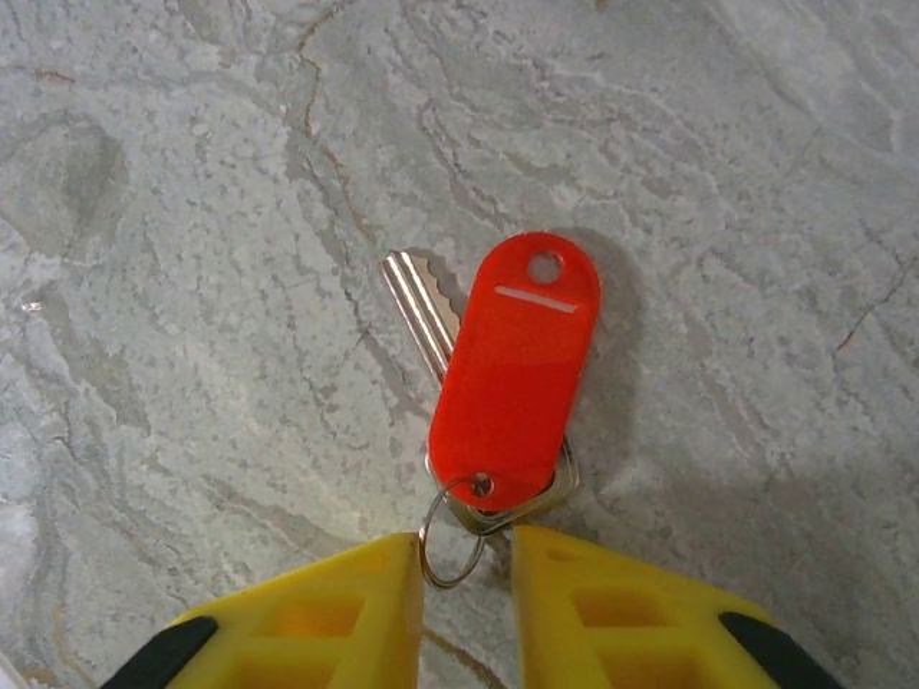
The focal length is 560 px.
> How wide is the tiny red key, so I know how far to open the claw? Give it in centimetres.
2.1 cm
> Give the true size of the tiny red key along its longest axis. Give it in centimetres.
4.8 cm
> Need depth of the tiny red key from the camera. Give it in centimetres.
9.4 cm
